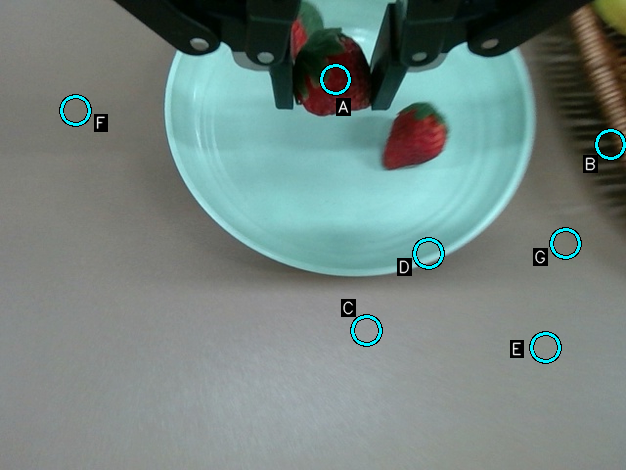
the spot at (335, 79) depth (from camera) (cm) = 14.1
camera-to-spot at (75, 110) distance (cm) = 23.1
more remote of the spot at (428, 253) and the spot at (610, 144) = spot at (610, 144)
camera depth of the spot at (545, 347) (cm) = 19.7
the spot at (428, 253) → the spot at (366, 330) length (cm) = 5.1
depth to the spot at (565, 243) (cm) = 21.0
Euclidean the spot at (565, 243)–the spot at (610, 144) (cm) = 7.0
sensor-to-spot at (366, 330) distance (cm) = 19.9
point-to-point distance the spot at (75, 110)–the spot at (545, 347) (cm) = 30.1
